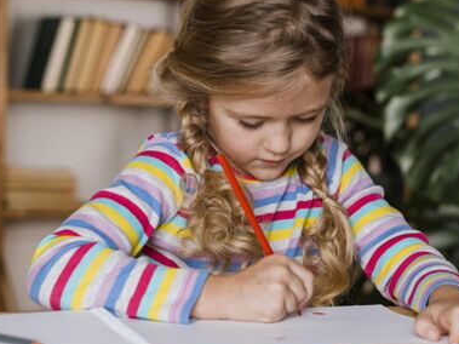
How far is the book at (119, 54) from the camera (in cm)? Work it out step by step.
Edges: (136, 24), (108, 94)
Real size ≈ 24.5 cm
Apparent size = √((136 − 108)² + (94 − 24)²) = 75 px
Focal length ≈ 980 px
Distance = focal length × real size ÷ apparent size = 980 × 24.5 ÷ 75 = 320.1 cm
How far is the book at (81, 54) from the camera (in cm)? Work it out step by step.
Edges: (89, 18), (68, 91)
Real size ≈ 24.2 cm
Apparent size = √((89 − 68)² + (91 − 18)²) = 76 px
Distance = focal length × real size ÷ apparent size = 980 × 24.2 ÷ 76 = 312.1 cm
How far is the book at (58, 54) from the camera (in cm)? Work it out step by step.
Edges: (70, 16), (46, 92)
Real size ≈ 25.0 cm
Apparent size = √((70 − 46)² + (92 − 16)²) = 80 px
Distance = focal length × real size ÷ apparent size = 980 × 25.0 ÷ 80 = 306.2 cm
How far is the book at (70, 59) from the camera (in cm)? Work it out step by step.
Edges: (82, 17), (61, 91)
Real size ≈ 24.2 cm
Apparent size = √((82 − 61)² + (91 − 17)²) = 77 px
Distance = focal length × real size ÷ apparent size = 980 × 24.2 ÷ 77 = 308.0 cm
